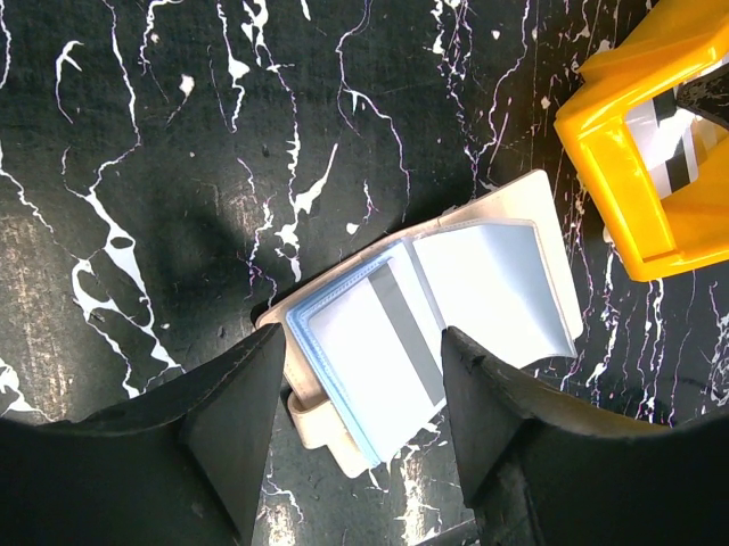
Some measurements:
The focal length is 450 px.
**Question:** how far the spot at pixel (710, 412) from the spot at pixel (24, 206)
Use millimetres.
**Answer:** 519 mm

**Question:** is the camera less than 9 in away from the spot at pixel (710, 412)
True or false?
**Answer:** False

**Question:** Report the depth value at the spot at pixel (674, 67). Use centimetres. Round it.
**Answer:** 20 cm

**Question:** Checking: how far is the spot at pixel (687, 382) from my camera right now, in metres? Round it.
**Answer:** 0.37 m

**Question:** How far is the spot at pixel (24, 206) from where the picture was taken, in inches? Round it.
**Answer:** 6 in

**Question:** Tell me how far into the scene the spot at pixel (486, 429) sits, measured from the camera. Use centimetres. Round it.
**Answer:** 9 cm

